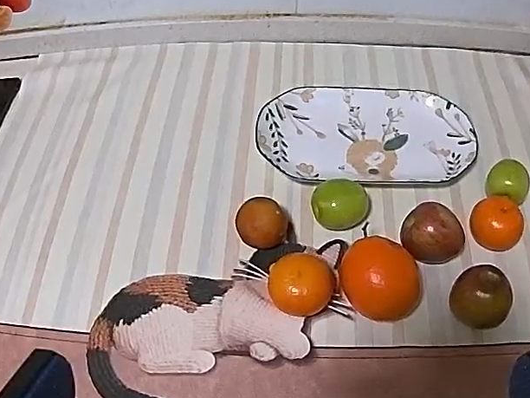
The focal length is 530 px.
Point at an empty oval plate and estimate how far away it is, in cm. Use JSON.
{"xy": [287, 129], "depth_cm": 66.6}
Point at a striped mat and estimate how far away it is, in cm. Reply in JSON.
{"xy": [131, 146], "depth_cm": 66.3}
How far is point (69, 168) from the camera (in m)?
0.641
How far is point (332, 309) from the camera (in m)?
0.530
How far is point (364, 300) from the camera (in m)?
0.491
